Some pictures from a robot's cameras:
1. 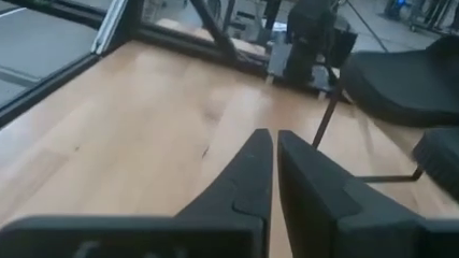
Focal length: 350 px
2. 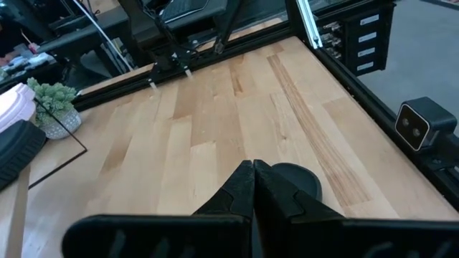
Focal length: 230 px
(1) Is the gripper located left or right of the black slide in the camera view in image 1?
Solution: left
